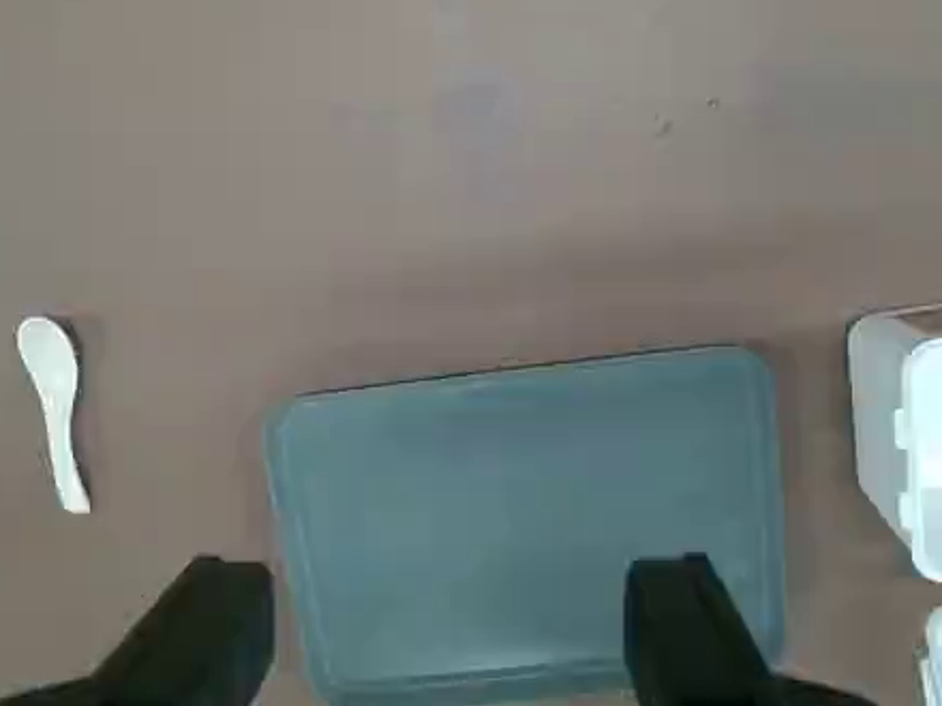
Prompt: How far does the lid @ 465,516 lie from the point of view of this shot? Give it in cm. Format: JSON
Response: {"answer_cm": 58.5}

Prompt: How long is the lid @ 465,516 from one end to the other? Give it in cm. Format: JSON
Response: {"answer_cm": 35.5}

